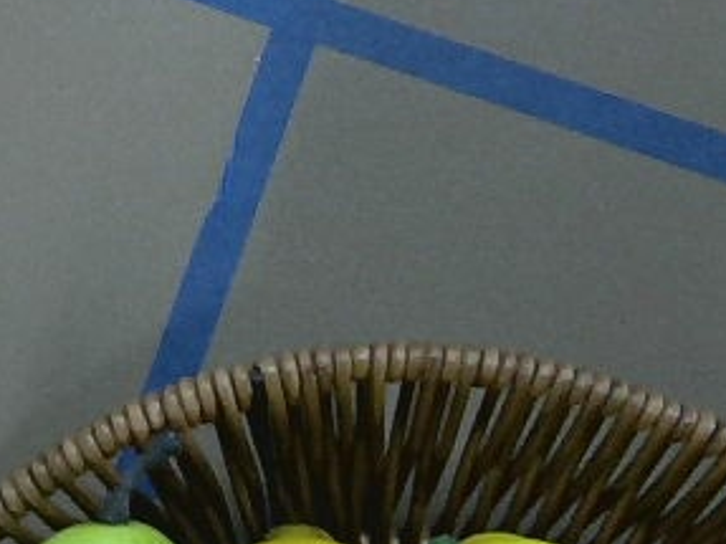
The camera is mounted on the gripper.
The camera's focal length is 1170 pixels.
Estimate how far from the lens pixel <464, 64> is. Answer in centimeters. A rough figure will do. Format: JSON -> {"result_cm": 26}
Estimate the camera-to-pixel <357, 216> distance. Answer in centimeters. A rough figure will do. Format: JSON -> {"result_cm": 25}
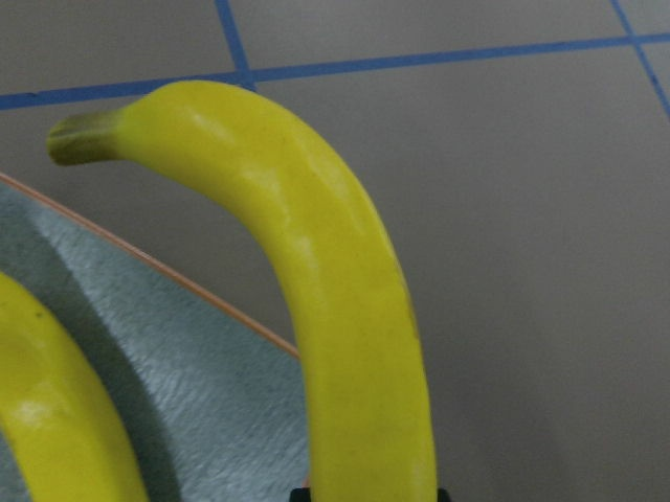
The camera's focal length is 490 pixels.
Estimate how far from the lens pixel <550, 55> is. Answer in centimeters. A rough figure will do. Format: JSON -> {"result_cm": 47}
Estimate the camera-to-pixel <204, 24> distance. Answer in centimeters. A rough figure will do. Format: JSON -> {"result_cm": 35}
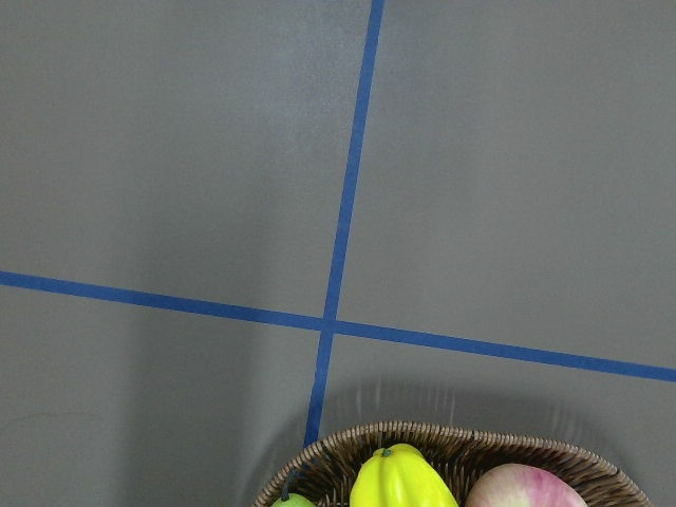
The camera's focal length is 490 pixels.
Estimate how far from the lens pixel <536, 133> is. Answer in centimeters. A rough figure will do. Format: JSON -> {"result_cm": 40}
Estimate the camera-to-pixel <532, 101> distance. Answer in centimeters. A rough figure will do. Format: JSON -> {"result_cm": 40}
